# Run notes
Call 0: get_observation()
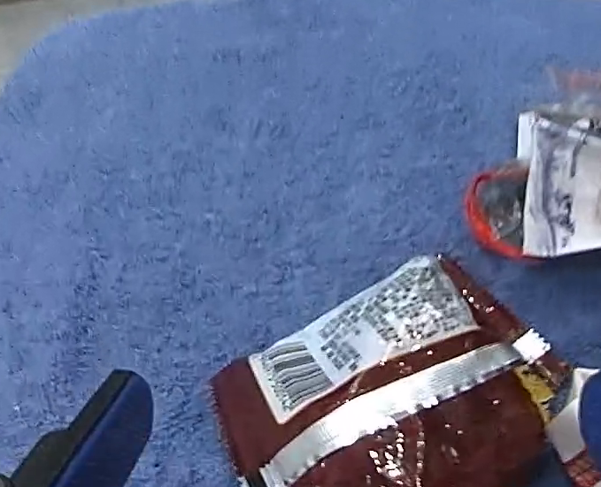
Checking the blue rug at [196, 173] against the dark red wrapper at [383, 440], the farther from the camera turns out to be the blue rug.
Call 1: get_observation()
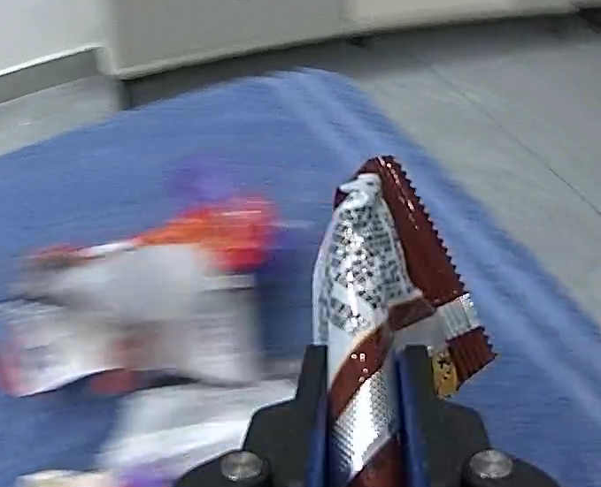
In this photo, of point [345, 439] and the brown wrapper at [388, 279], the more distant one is the brown wrapper at [388, 279].
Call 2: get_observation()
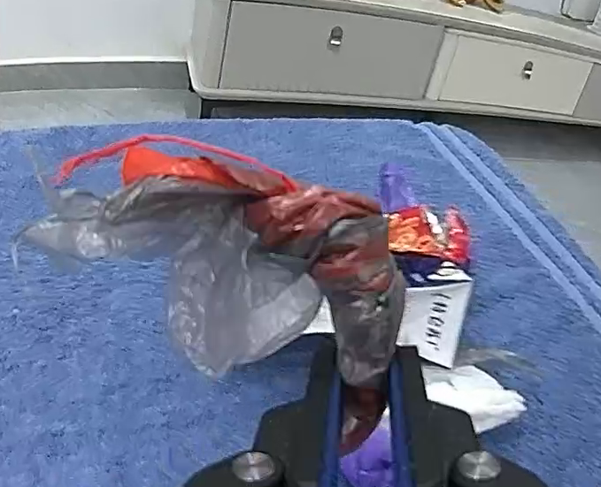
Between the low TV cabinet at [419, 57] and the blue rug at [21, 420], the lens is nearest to the blue rug.
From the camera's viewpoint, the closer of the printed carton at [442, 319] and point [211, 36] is the printed carton at [442, 319].
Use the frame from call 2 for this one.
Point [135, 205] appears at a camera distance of 4.5 inches.
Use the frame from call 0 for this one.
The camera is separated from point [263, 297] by 8.6 inches.
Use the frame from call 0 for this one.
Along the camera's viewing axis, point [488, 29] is 13.3 inches out.
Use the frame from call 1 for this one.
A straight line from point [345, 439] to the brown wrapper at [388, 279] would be 1.8 inches long.
